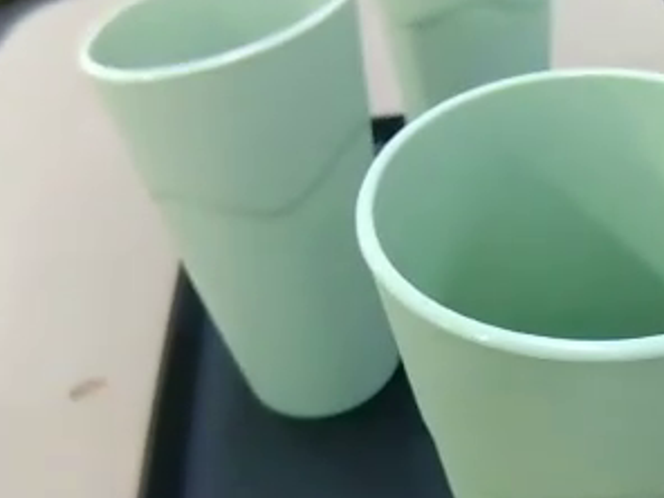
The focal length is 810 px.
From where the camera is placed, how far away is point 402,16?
0.329m

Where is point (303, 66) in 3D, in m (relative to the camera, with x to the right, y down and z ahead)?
(-0.009, -0.050, 0.222)

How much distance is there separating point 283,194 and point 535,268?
0.084 metres

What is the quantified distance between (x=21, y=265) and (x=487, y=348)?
39.8 centimetres

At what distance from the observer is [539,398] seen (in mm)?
121

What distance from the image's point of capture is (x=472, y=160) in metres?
0.174

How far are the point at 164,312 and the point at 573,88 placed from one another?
269 mm

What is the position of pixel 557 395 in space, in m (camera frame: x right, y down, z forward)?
(0.034, 0.022, 0.120)

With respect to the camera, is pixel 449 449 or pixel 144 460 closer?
pixel 449 449

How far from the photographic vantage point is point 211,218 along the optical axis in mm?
249

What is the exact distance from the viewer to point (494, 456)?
14.1 cm

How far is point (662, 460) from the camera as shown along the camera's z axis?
128 millimetres

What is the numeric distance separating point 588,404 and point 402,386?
206 mm

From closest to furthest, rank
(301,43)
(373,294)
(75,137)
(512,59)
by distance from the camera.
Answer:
(301,43) → (373,294) → (512,59) → (75,137)

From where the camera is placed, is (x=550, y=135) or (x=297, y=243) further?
(x=297, y=243)

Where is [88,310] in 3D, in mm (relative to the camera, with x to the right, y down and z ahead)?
(-126, 29, 410)

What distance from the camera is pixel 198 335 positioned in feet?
1.217

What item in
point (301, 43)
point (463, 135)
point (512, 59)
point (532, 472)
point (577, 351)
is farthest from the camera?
point (512, 59)

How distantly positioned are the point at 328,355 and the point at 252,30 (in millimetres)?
121

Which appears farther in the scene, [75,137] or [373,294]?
[75,137]

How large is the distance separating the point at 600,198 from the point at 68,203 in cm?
39.0

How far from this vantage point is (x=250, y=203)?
0.244 meters

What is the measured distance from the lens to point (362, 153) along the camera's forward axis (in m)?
0.261
